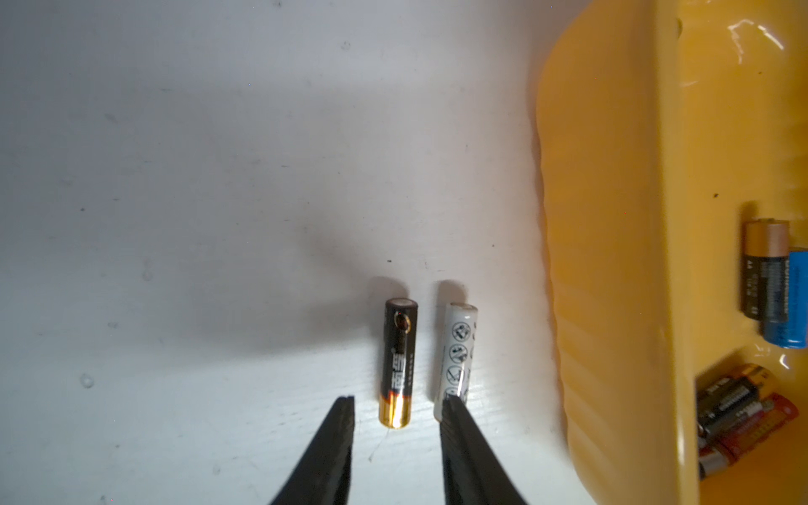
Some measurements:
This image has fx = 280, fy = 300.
- the black-and-gold battery at column 398, row 367 span across: 1.3 cm
- lens-to-black-and-gold battery at column 398, row 367 distance: 11.6 cm
